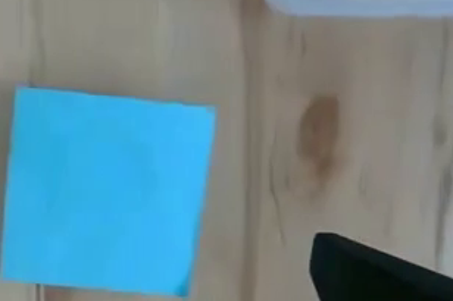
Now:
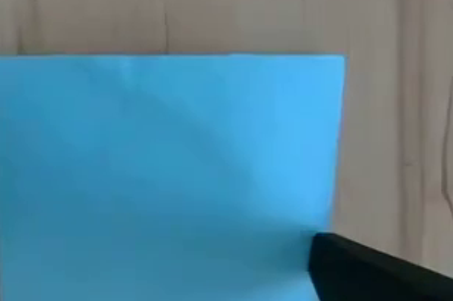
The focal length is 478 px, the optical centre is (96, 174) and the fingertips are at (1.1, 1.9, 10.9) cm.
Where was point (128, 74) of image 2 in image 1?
[94, 106]
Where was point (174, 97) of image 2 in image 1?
[118, 120]
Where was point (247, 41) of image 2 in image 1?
[163, 92]
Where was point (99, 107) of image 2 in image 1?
[74, 121]
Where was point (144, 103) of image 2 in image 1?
[101, 121]
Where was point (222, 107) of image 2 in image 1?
[145, 129]
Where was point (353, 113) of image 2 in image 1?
[220, 140]
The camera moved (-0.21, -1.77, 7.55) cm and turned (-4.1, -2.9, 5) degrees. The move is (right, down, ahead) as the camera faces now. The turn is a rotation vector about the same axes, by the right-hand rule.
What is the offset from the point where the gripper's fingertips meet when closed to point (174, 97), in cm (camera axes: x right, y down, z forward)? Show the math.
Match in image 1: (118, 120)
Lens distortion: small
Corrected for the turn = (118, 120) rotated by (4.1, 2.9, -5) degrees = (136, 82)
Disparity in x = 136 - 174 = -38 px
Pixels from centre = 136 - 96 = 40 px
Depth = (focal length * move right - pixels from centre * move ahead) / disparity = (478 * (-0.21) - 40 * 7.55) / (-38) = (-100.38 - 302) / (-38) = -402.38 / (-38) = 10.6 cm
Right of the camera = (x - centre x) * depth / focal length = (174 - 96) * 10.6 / 478 = 1.7 cm
Down from the camera = (y - centre y) * depth / focal length = (97 - 174) * 10.6 / 478 = -1.7 cm
Offset = (right, down, depth) - fingertips = (1.7, -1.7, 10.6) - (1.1, 1.9, 10.9) = (0.6, -3.6, -0.3) cm
Between the fingers? no
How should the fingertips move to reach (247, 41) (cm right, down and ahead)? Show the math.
Match in image 1: (163, 92)
Lens distortion: small
Corrected for the turn = (163, 92) rotated by (4.1, 2.9, -5) degrees = (180, 49)
Disparity in x = 180 - 247 = -67 px
Pixels from centre = 180 - 96 = 84 px
Depth = (focal length * move right - pixels from centre * move ahead) / disparity = (478 * (-0.21) - 84 * 7.55) / (-67) = (-100.38 - 634.2) / (-67) = -734.58 / (-67) = 11.0 cm
Right of the camera = (x - centre x) * depth / focal length = (247 - 96) * 11.0 / 478 = 3.5 cm
Down from the camera = (y - centre y) * depth / focal length = (41 - 174) * 11.0 / 478 = -3.1 cm
Offset = (right, down, depth) - fingertips = (3.5, -3.1, 11.0) - (1.1, 1.9, 10.9) = (2.4, -5.0, 0.1) cm
Between the fingers? no
